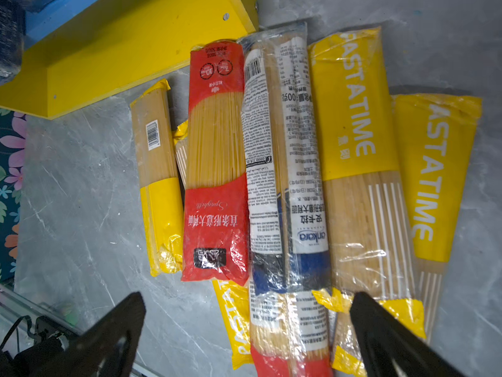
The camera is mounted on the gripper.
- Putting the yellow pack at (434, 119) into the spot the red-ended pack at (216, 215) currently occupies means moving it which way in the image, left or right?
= left
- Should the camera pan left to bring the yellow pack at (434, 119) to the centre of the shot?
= no
